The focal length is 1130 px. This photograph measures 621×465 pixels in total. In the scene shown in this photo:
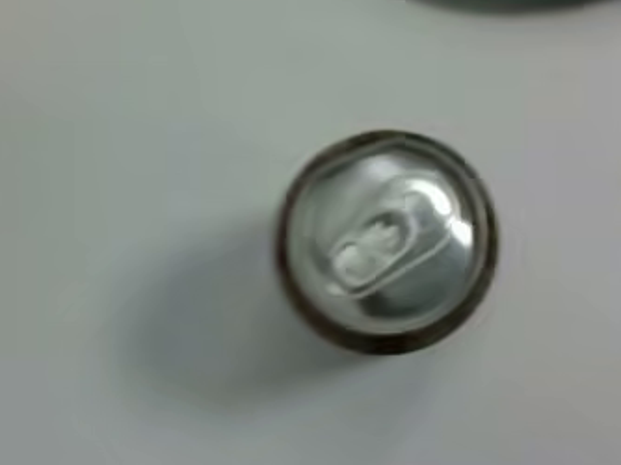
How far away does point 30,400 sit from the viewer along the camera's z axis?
44.4cm

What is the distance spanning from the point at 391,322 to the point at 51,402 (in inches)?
6.82

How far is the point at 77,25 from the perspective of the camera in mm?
468

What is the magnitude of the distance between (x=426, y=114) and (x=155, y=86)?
111 millimetres

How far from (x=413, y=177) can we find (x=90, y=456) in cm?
19.0

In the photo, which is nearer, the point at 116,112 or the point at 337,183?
the point at 337,183

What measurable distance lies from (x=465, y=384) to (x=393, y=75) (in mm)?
124

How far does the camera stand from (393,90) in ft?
1.476

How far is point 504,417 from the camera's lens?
1.404ft

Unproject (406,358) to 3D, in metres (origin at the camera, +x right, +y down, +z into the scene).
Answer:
(0.036, 0.048, 0.434)

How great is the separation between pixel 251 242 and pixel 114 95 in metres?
0.085

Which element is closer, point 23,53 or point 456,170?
point 456,170

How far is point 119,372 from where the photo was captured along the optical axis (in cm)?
44.2

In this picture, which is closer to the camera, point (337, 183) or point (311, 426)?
point (337, 183)

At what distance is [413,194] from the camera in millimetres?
326

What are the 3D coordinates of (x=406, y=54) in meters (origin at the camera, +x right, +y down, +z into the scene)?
(0.038, -0.071, 0.452)

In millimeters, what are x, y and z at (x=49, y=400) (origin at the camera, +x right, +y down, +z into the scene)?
(-102, 66, 443)

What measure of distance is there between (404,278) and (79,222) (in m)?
0.177

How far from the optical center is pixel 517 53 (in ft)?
1.469

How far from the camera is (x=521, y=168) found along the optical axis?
0.440 meters

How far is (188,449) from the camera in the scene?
0.435m
